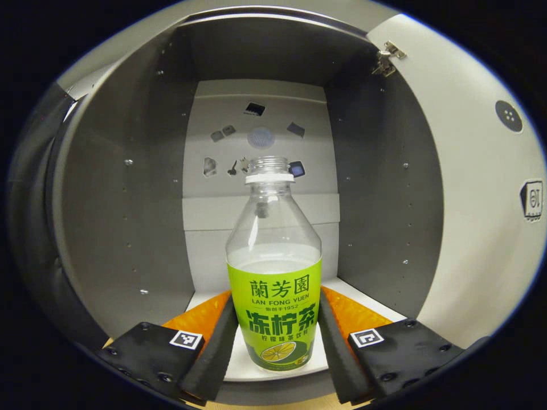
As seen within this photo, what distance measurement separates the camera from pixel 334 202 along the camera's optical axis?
389 millimetres

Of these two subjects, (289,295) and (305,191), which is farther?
(305,191)

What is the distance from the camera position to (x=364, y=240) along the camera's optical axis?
30.9 cm

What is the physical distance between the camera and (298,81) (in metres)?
0.402

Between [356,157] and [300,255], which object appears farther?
[356,157]

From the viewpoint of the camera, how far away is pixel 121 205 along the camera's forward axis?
13.7cm

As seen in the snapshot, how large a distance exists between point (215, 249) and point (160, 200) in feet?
0.555

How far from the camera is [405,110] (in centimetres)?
17.9

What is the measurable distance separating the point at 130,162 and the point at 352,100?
0.410 meters

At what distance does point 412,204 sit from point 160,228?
0.371 metres

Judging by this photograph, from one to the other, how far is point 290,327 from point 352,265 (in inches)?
12.03

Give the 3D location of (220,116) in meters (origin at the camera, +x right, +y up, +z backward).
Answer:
(-0.126, 0.239, -0.373)

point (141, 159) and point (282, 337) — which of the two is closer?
point (282, 337)

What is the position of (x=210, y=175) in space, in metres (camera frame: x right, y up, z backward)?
(-0.134, 0.071, -0.365)

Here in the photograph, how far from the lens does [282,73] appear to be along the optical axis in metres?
0.361

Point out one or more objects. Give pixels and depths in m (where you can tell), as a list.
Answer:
- white shelf [371,304]: 0.252 m
- cabinet [129,188]
- bottle [274,273]: 0.088 m

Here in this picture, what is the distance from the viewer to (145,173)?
7.57 inches

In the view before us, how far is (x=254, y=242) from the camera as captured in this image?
9.9cm
